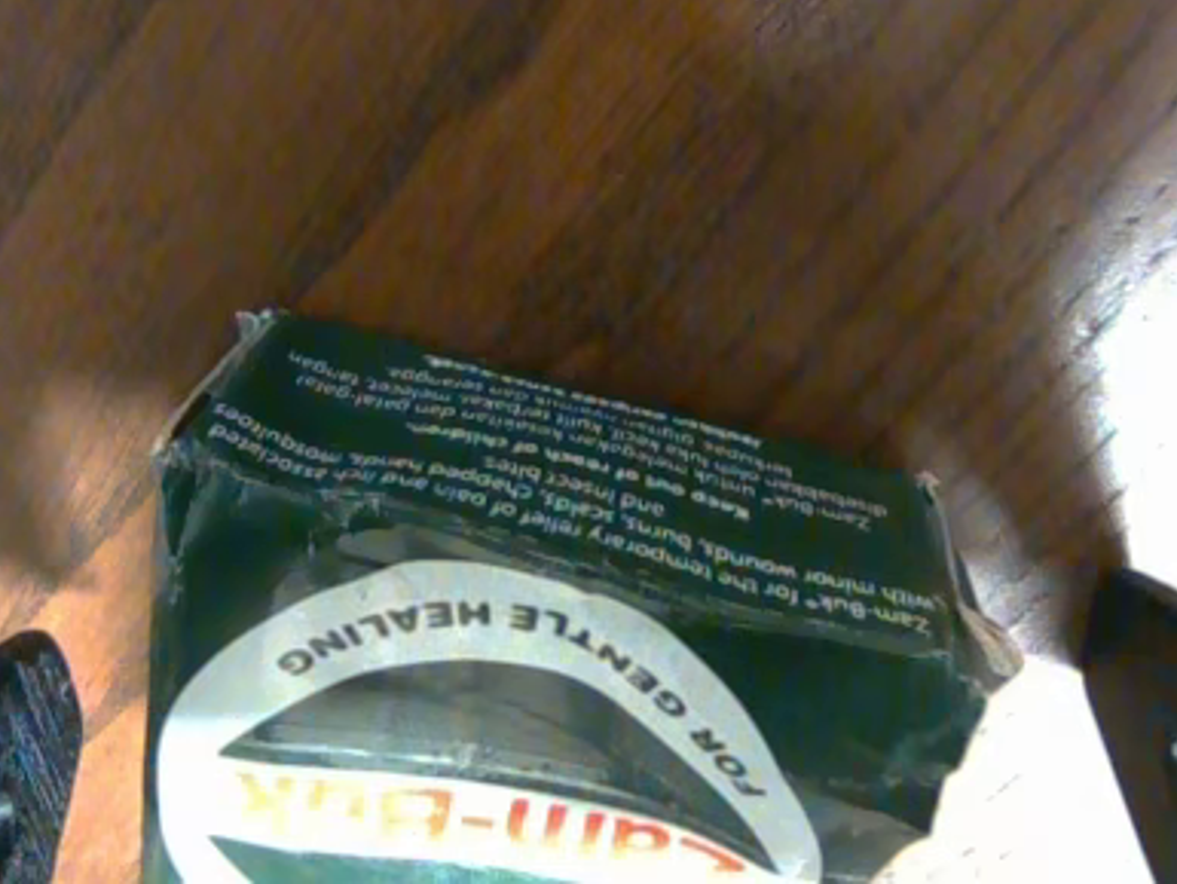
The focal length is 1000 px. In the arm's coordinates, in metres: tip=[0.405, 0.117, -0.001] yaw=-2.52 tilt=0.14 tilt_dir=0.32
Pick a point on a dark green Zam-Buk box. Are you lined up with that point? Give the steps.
Dark green Zam-Buk box: pixel (570, 640)
Spot straight below the gripper: (548, 693)
Error right in the image: about 0.004 m
Error up in the image: about 0.019 m
Image right, in the arm's axes = (cos(yaw), sin(yaw)) = (cos(-2.52), sin(-2.52)) = (-0.813, -0.582)
Image up, in the arm's axes = (-sin(yaw), cos(yaw)) = (0.582, -0.813)
Move = error right * image right + error up * image up = 0.004 * (-0.813, -0.582) + 0.019 * (0.582, -0.813) = (0.008, -0.018) m
New position = tip + move = (0.405, 0.117) + (0.008, -0.018) = (0.413, 0.099) m
Distance to move = sqrt(0.008^2 + (-0.018)^2) = 0.01970 m
Lined up (within 0.02 m)? 0.01970 < 0.02, so yes
